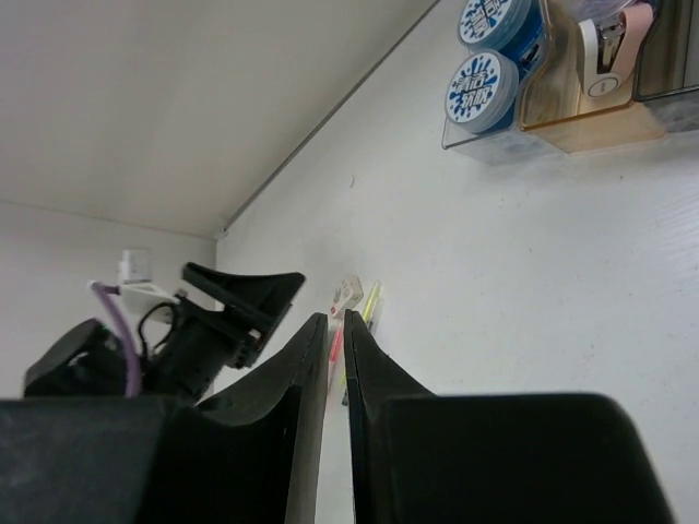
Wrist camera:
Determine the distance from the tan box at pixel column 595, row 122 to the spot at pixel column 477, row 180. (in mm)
145 mm.
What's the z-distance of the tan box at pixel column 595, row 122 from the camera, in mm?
292 mm.
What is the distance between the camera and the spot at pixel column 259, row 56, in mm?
598 mm.
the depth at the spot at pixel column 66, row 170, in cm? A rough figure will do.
77 cm.
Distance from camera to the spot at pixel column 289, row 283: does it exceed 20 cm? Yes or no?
Yes.
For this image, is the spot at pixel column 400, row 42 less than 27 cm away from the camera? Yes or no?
No.
